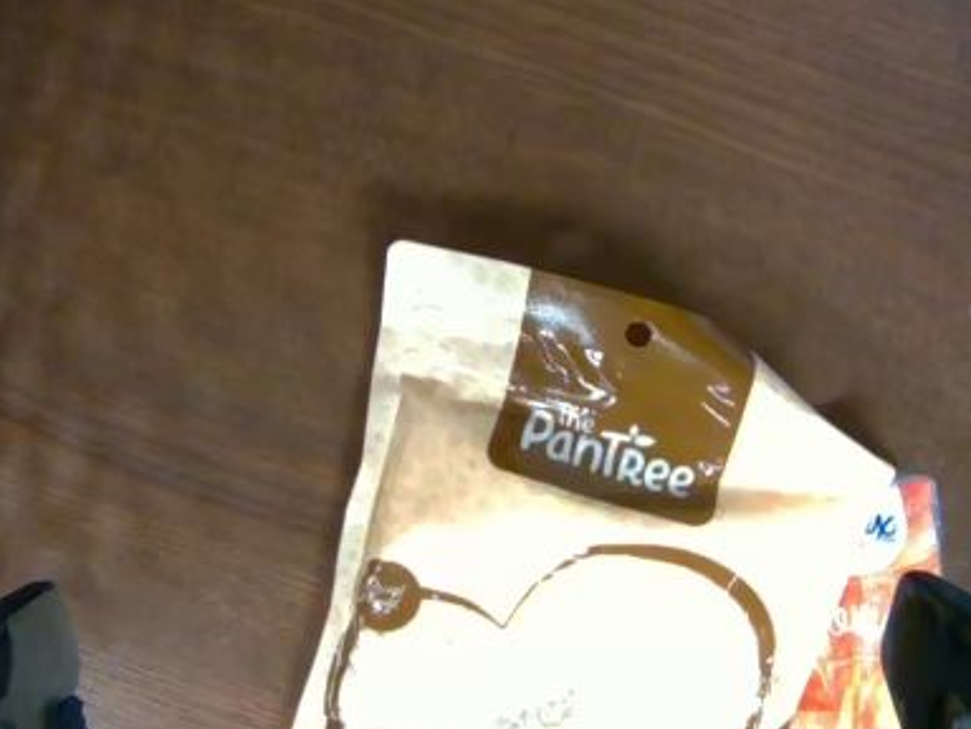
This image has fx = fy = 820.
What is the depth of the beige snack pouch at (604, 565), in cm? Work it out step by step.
Physical size ≈ 15.1 cm
Endpoints: (347, 513), (830, 612)
Apparent size = √((830 - 347)² + (612 - 513)²) = 493 px
Depth = focal length × physical size / apparent size = 820 × 15.1 / 493 = 25.1 cm
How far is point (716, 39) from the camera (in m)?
0.274
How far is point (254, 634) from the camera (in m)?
0.272
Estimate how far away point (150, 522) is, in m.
0.274
